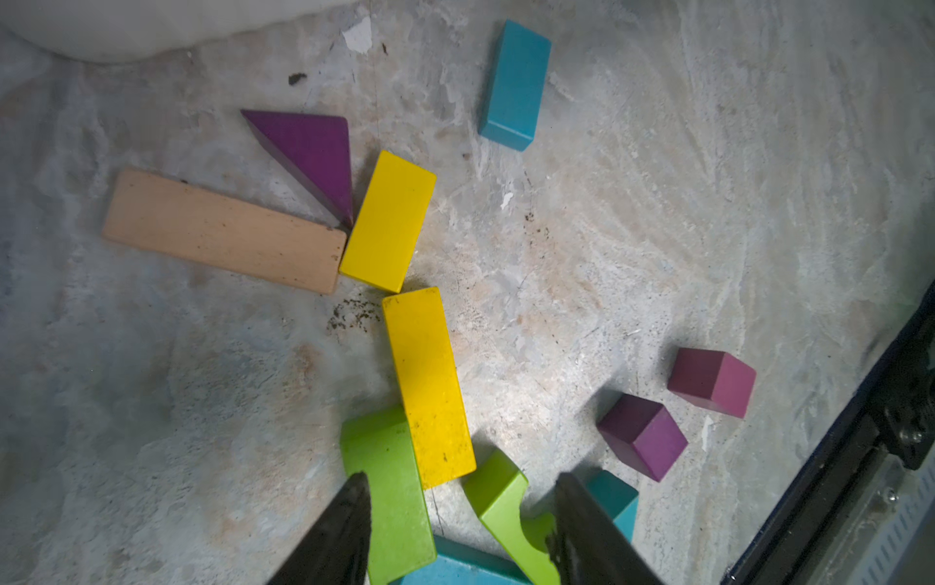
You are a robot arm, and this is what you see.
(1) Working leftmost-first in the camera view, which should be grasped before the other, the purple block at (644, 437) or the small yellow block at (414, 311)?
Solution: the small yellow block
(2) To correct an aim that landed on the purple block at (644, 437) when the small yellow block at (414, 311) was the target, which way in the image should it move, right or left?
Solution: left
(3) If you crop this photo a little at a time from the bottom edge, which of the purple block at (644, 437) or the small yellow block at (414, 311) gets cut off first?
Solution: the purple block
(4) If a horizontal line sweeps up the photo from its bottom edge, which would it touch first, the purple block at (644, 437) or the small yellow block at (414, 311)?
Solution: the purple block
